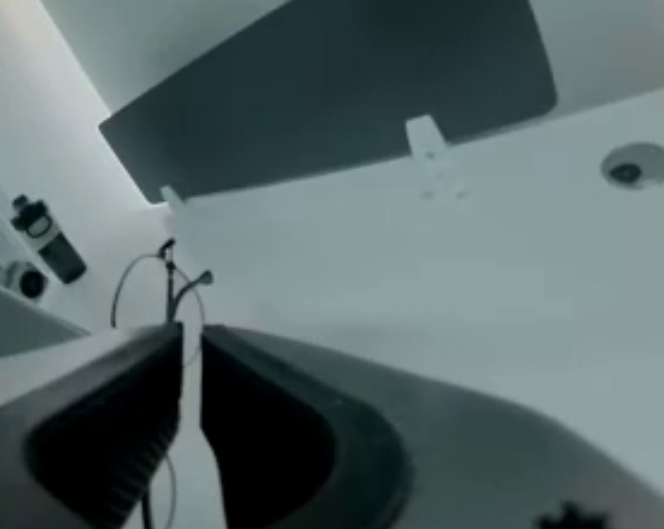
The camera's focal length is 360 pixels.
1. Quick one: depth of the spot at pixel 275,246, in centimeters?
45.9
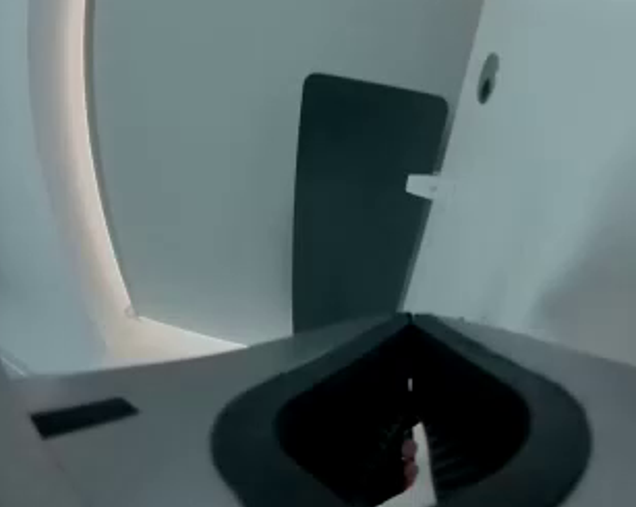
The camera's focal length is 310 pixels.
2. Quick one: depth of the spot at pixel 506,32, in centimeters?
23.3
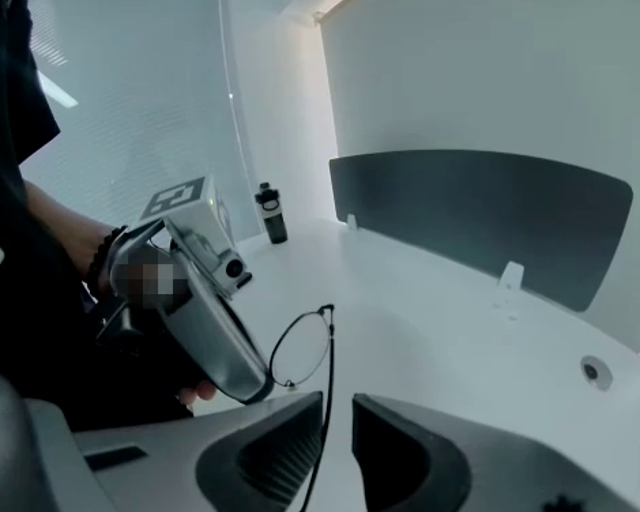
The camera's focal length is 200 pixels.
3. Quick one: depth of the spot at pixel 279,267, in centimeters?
55.6
